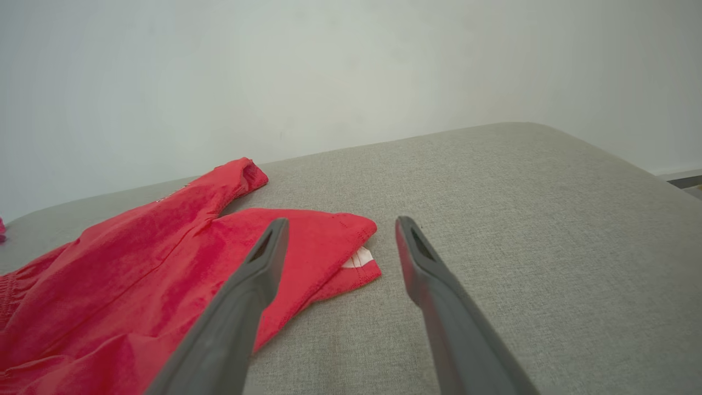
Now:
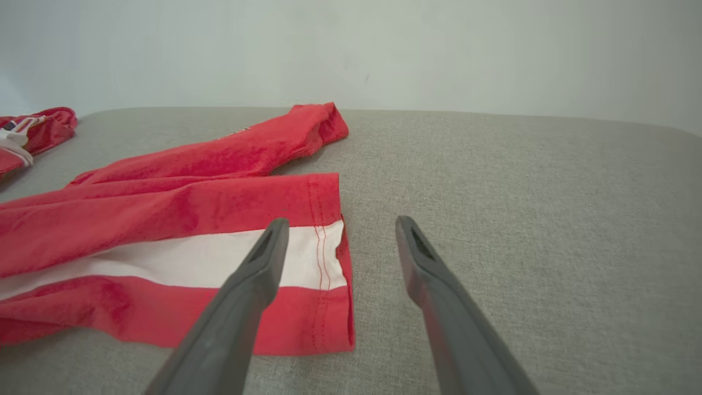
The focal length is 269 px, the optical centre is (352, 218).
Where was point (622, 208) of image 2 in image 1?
[465, 185]
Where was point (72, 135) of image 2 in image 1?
[4, 239]
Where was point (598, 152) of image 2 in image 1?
[451, 152]
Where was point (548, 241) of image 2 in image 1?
[414, 219]
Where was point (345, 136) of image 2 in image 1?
[265, 182]
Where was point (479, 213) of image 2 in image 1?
[367, 213]
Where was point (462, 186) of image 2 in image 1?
[354, 198]
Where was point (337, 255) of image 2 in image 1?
hidden
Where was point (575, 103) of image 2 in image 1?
[446, 121]
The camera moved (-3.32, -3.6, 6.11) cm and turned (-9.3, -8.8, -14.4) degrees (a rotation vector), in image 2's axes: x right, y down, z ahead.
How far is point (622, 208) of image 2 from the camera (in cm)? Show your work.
Match in image 1: (465, 185)
Lens distortion: too large to triangulate
Depth by eye: about 20.1 cm
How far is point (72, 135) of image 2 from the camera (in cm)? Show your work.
Match in image 1: (4, 239)
Lens distortion: too large to triangulate
Depth by eye: about 39.3 cm
